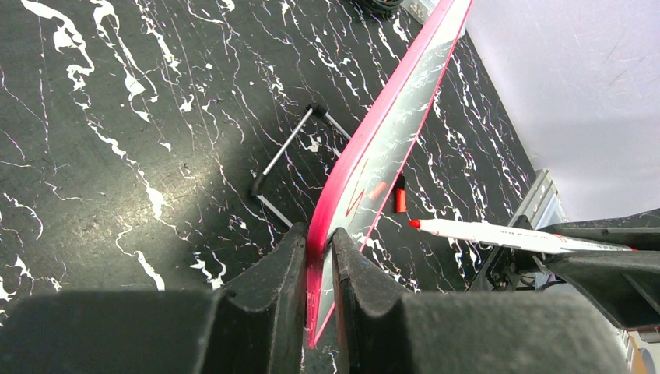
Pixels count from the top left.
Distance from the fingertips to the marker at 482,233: 80 mm.
